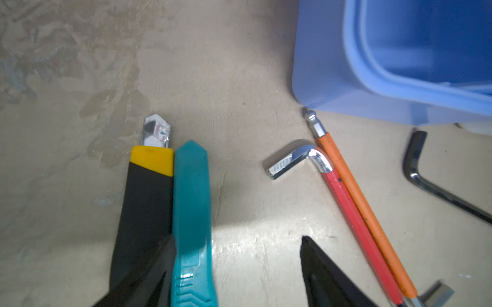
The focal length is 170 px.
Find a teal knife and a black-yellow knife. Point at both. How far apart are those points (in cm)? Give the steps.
Teal knife: at (191, 199), depth ≈ 12.4 cm
Black-yellow knife: at (149, 199), depth ≈ 11.9 cm
Gap in the image plane ≈ 2.8 cm
Depth gap = 12.4 - 11.9 = 0.5 cm
Straight-line distance = √(gap in the image plane² + depth gap²) = √(2.8² + 0.5²) = 2.8 cm
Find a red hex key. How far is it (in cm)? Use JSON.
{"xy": [351, 212], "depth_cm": 14.3}
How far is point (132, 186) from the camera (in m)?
0.117
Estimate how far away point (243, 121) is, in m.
0.142
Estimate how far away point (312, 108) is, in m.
0.142
